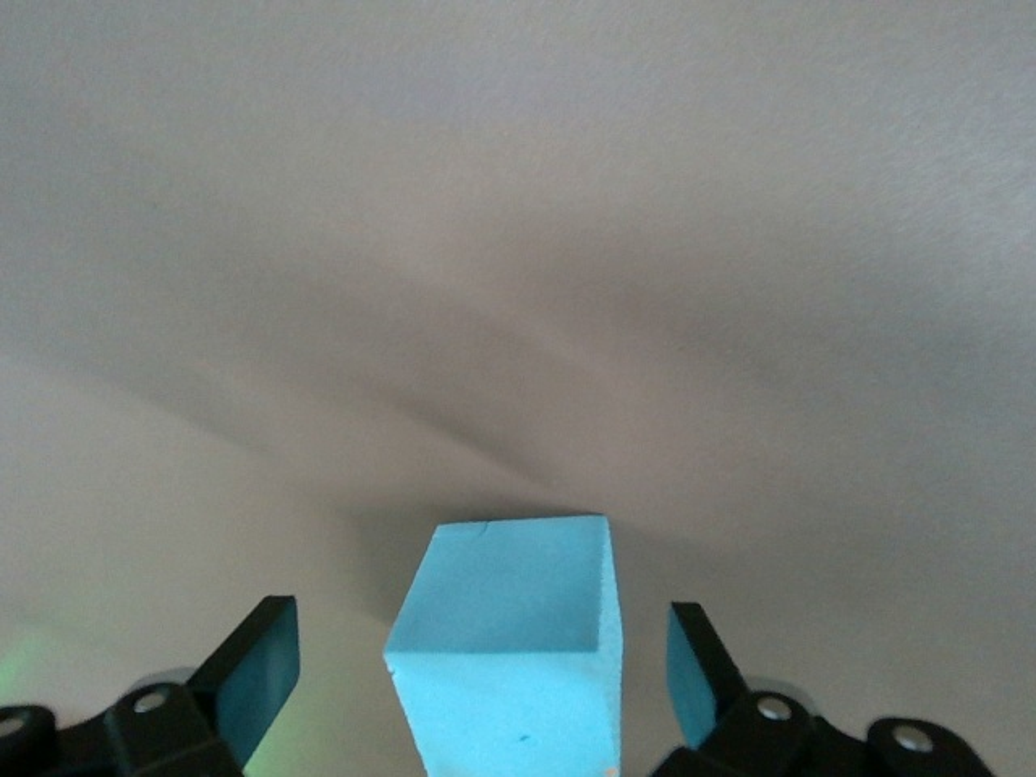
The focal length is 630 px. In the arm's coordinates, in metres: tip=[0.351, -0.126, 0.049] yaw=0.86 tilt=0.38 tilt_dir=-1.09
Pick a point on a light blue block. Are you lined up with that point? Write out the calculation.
Light blue block: pixel (510, 648)
Where the gripper would land: (517, 502)
Offset right in the image ≈ 0.006 m
Offset up in the image ≈ -0.010 m
Image right, in the arm's axes = (cos(yaw), sin(yaw)) = (cos(0.86), sin(0.86)) = (0.652, 0.758)
Image up, in the arm's axes = (-sin(yaw), cos(yaw)) = (-0.758, 0.652)
Move = offset right × image right + offset up × image up = 0.006 × (0.652, 0.758) + (-0.010) × (-0.758, 0.652) = (0.011, -0.002) m
New position = tip + move = (0.351, -0.126) + (0.011, -0.002) = (0.362, -0.128) m
Distance to move = √(0.011² + (-0.002)²) = 0.011 m
Lined up (within 0.02 m)? 0.011 < 0.02, so yes
